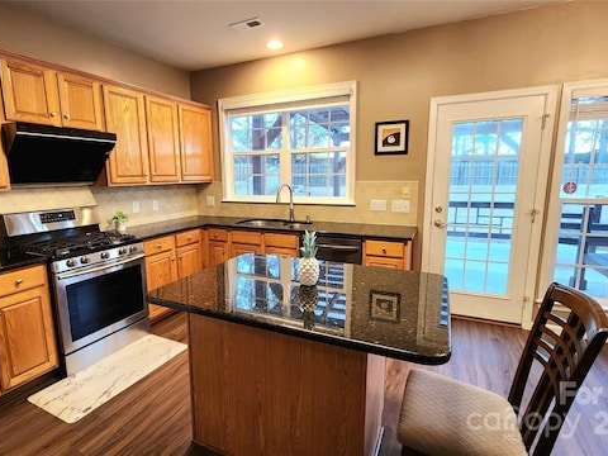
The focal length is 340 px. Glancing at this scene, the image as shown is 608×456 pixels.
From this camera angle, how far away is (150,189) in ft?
12.2

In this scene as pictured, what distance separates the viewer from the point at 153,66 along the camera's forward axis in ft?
12.2

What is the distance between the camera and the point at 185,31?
9.85 feet

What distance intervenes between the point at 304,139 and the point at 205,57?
4.56ft

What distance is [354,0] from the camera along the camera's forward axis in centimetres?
263

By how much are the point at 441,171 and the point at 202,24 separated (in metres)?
2.49

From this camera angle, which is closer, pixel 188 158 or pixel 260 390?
pixel 260 390

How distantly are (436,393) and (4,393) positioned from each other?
8.14ft

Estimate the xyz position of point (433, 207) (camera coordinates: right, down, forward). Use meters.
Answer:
(1.23, -0.20, 3.36)

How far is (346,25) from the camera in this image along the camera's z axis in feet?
10.0

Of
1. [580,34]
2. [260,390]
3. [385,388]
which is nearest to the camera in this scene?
[260,390]

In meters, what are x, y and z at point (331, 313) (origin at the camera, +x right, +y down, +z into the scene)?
(0.10, 0.33, 1.33)

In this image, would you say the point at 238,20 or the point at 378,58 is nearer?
the point at 238,20

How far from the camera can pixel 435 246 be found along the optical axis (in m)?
3.42

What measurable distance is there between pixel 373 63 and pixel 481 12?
935 millimetres

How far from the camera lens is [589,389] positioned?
235 cm

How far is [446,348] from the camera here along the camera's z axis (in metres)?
1.08

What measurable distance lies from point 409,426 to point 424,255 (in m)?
2.38

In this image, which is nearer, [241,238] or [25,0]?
[25,0]

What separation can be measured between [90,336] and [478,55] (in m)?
3.88

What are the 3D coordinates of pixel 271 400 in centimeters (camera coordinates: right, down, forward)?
(-14, 76, 150)

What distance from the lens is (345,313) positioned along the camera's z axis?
1.33 metres

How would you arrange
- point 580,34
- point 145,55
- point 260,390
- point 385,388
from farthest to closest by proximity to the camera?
point 145,55
point 580,34
point 385,388
point 260,390
